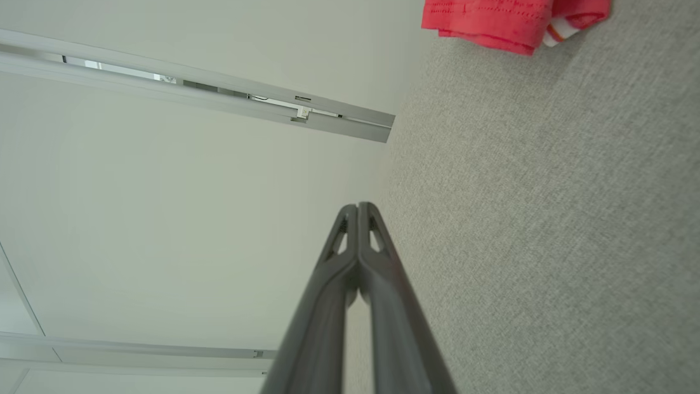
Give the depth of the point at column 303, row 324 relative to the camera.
~6.5 cm

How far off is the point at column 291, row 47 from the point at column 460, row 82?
~47.5 cm

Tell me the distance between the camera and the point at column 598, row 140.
~14.3 cm

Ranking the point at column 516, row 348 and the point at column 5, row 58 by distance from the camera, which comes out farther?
The point at column 5, row 58

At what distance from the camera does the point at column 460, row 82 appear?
~25.9 cm

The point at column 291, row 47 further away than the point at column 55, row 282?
Nope

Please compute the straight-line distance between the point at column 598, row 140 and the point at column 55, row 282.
~129.3 cm

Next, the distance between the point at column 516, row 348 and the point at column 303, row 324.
~15.8 cm

